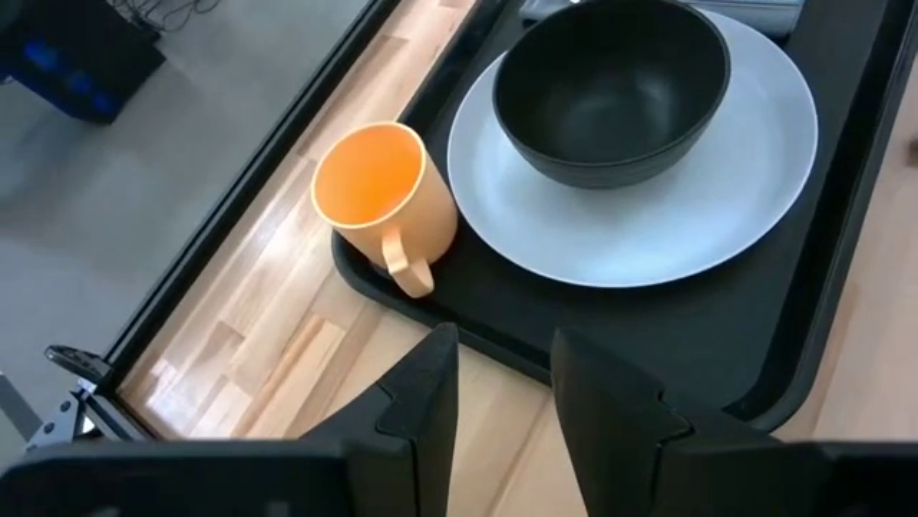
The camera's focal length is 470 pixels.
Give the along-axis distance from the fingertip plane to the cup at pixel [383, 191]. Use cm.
27.0 cm more.
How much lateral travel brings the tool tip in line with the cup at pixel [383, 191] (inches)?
I'd say 2.9 in left.
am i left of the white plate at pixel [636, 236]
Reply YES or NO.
YES
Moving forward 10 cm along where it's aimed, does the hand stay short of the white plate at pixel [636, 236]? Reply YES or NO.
YES
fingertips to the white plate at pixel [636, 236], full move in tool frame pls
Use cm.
Go 11.2 cm right, 3.9 cm down and 22.0 cm forward.
